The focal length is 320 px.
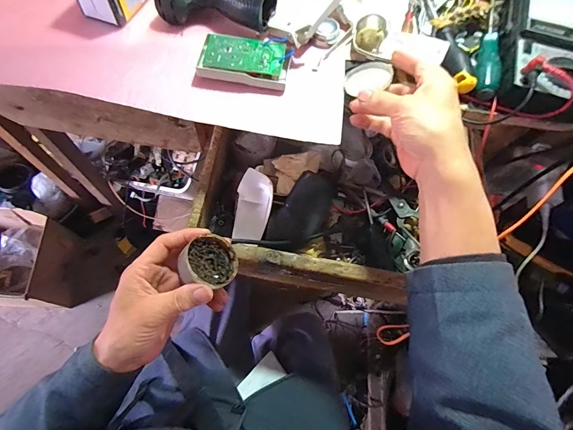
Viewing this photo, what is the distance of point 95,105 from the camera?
1.645 feet

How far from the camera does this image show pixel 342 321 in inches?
42.92

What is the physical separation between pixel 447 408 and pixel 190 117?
38.8cm

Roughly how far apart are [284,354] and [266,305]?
0.571 metres

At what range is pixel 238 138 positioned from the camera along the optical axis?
19.79 inches

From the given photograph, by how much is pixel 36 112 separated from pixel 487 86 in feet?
2.308

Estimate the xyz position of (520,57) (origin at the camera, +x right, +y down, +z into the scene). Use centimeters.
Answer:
(26.6, -18.1, 40.4)

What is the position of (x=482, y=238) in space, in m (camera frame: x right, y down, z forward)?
(0.167, 0.020, 0.299)

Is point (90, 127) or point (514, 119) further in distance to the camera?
point (90, 127)

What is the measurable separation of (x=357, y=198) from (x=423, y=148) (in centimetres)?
24.1

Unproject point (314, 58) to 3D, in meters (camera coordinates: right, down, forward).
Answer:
(0.034, -0.207, 0.431)

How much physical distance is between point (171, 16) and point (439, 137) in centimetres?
36.5

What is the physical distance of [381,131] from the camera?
0.396 metres

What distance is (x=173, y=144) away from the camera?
0.581 m

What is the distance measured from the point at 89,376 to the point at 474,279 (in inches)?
13.90

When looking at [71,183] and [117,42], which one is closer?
[117,42]

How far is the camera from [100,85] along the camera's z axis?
371 mm

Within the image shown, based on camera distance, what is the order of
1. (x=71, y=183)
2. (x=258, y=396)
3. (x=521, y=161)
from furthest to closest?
(x=71, y=183) > (x=521, y=161) > (x=258, y=396)

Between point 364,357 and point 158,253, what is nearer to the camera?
point 158,253

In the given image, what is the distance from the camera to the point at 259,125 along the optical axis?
0.391 m

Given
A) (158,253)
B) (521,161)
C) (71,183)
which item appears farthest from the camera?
(71,183)

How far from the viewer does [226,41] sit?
40.0 centimetres

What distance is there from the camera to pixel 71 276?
0.996 metres
